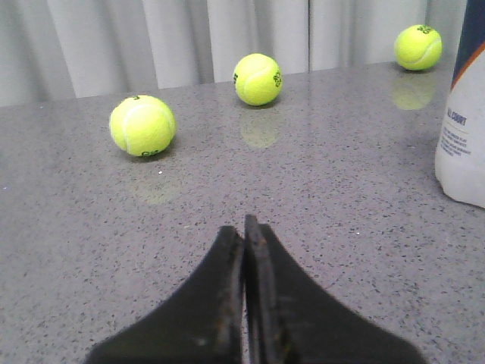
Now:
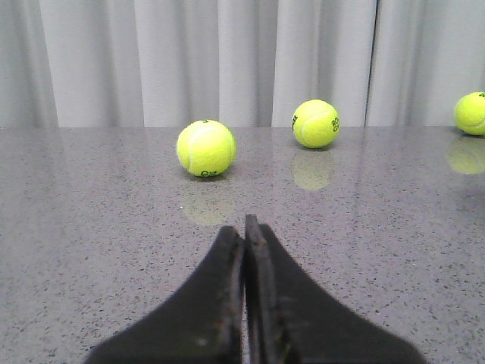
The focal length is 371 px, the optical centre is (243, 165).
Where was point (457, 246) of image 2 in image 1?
[398, 207]
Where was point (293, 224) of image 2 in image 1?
[241, 202]
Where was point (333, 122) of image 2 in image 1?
[275, 77]
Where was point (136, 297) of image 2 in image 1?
[83, 317]
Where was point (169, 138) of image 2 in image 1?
[104, 109]
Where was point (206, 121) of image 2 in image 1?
[137, 97]
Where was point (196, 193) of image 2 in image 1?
[139, 178]
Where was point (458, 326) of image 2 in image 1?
[398, 297]
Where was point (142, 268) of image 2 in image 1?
[86, 281]
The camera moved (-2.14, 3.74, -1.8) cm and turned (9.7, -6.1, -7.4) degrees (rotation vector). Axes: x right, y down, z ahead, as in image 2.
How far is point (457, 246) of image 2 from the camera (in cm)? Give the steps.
Match in image 1: (398, 207)
Lens distortion: small
Without the rotation = (398, 207) rotated by (-9.7, 6.1, 7.4) degrees = (442, 301)
Parallax in y = 301 − 246 = 55 px
Pixels from centre = 301 − 165 = 136 px
Depth = (focal length × move down − pixels from centre × move ahead) ÷ parallax = (371 × 3.74 − 136 × (-1.8)) ÷ 55 = (1387.54 − (-244.8)) ÷ 55 = 1632.34 ÷ 55 = 29.7 cm
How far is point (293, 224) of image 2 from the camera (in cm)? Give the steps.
Match in image 1: (241, 202)
Lens distortion: small
Without the rotation = (241, 202) rotated by (-9.7, 6.1, 7.4) degrees = (272, 269)
Parallax in y = 269 − 224 = 45 px
Pixels from centre = 269 − 165 = 104 px
Depth = (focal length × move down − pixels from centre × move ahead) ÷ parallax = (371 × 3.74 − 104 × (-1.8)) ÷ 45 = (1387.54 − (-187.2)) ÷ 45 = 1574.74 ÷ 45 = 35.0 cm
